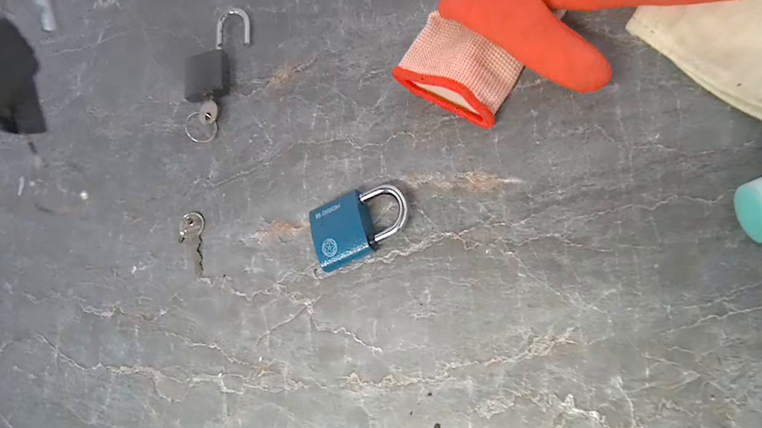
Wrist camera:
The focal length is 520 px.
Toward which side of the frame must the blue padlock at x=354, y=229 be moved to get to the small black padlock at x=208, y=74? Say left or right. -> left
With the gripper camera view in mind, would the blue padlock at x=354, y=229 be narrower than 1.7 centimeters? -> no
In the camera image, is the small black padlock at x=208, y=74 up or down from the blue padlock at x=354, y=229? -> up
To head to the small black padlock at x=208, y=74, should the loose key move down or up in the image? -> up
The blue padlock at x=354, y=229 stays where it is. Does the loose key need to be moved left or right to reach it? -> right
